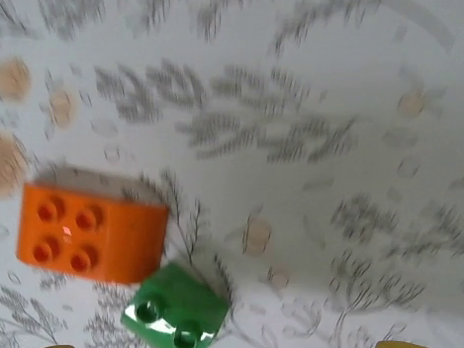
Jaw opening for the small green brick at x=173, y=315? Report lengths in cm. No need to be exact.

3cm

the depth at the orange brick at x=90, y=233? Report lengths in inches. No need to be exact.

6in

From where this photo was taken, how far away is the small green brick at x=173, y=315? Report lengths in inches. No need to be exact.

5in

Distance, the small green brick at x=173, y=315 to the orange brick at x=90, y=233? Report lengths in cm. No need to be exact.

5cm

